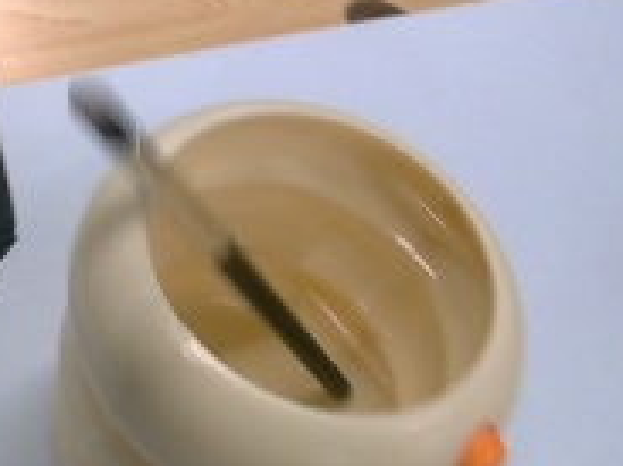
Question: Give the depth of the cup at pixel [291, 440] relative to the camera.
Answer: 13.2 cm.

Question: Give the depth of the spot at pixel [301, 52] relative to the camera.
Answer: 35.6 cm.

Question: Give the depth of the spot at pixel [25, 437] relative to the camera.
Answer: 21.1 cm.

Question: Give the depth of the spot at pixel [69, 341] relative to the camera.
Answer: 16.7 cm.

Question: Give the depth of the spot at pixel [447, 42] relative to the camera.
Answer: 40.4 cm.

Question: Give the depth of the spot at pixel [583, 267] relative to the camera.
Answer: 32.7 cm.

